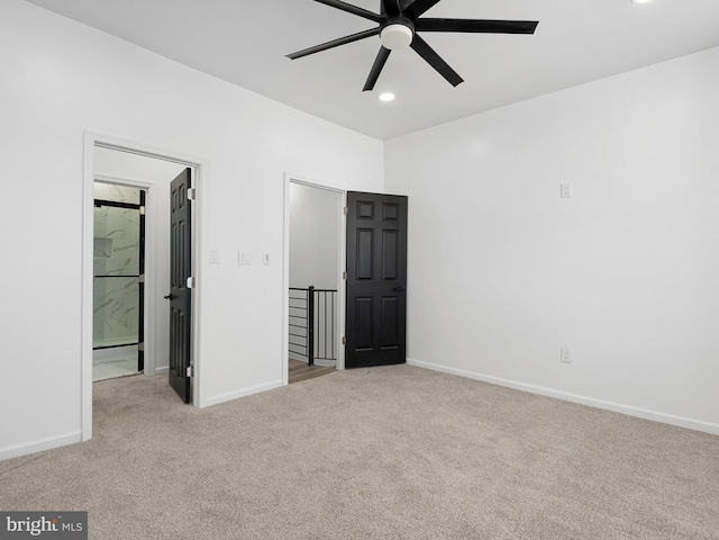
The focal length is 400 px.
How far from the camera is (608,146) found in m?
3.44

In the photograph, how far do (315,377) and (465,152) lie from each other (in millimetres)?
3012

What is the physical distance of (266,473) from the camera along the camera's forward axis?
2316mm

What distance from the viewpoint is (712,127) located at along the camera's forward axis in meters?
2.97

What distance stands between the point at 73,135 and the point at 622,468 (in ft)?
13.5

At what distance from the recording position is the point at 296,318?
6.29 m

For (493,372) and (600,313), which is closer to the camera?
(600,313)

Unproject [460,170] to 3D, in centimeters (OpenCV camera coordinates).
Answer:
(113, -112, 448)

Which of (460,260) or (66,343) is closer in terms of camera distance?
(66,343)

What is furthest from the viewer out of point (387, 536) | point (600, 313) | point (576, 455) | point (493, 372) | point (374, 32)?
point (493, 372)

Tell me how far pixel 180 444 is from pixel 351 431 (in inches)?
46.1

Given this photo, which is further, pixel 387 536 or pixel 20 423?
pixel 20 423

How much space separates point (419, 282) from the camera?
4871 mm

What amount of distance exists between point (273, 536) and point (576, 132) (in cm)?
386

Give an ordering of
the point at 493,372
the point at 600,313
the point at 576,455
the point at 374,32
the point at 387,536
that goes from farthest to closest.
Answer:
the point at 493,372, the point at 600,313, the point at 576,455, the point at 374,32, the point at 387,536

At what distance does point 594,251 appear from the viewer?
11.5ft

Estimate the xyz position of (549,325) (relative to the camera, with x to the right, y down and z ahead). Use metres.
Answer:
(1.81, 0.53, 3.78)

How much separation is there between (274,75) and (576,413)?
3845 mm

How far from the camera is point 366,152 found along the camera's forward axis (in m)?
5.03

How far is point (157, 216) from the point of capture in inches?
175

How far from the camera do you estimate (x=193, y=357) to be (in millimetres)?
3457

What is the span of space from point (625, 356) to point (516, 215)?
1.58 m

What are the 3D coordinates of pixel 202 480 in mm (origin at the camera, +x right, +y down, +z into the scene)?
(-876, 1178, 2227)
